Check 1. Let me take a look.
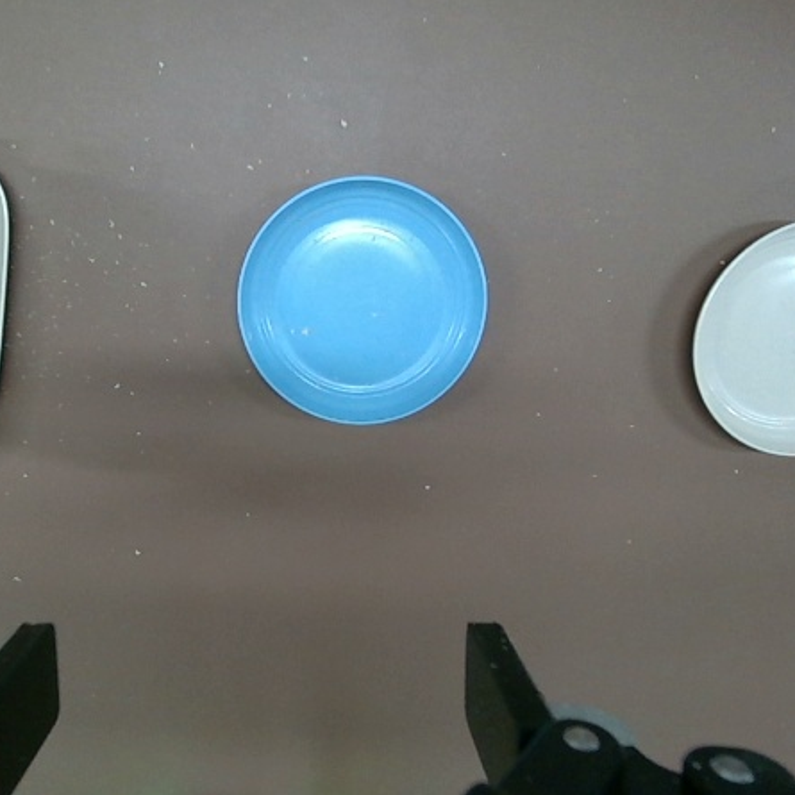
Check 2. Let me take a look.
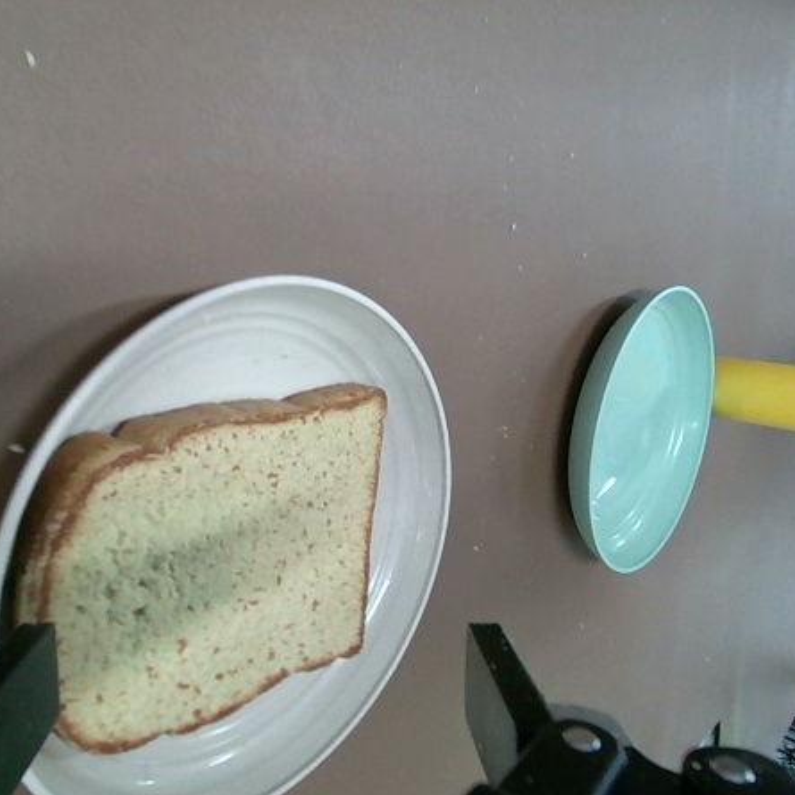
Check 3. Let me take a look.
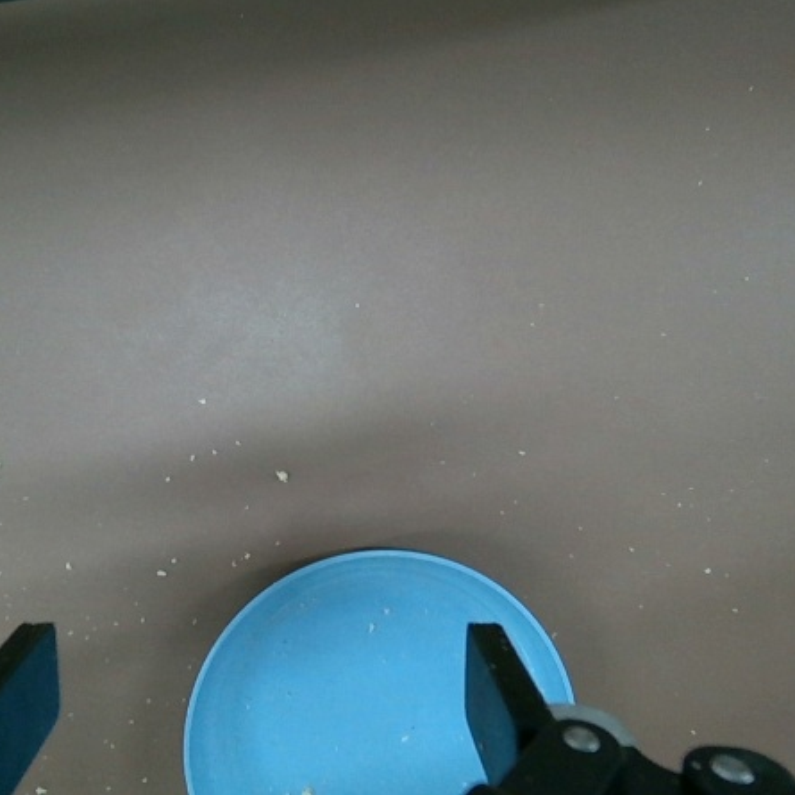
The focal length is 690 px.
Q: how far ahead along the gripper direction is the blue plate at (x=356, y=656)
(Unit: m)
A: around 0.190 meters
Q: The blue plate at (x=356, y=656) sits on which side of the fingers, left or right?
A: right
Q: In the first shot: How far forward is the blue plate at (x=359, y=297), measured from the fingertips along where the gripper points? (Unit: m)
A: around 0.414 meters
